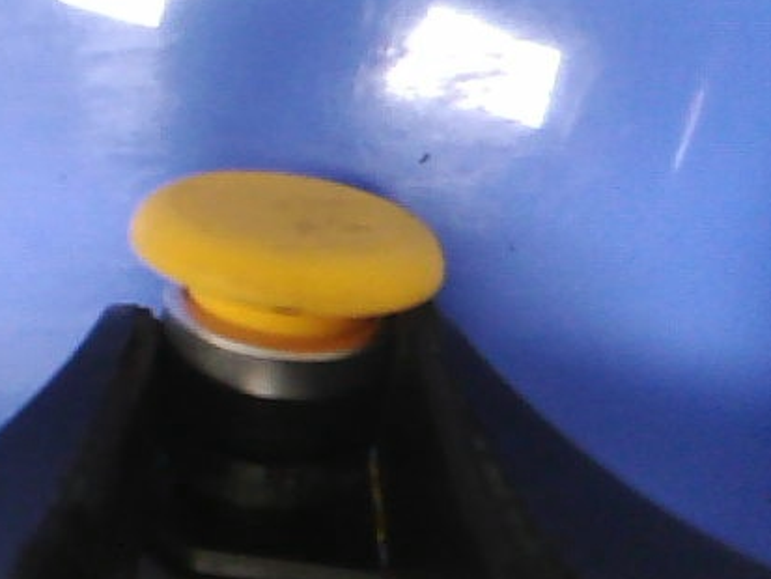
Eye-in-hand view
Any idea how wide the button @ <286, 266> is? (Unit: m) Number only.
0.040
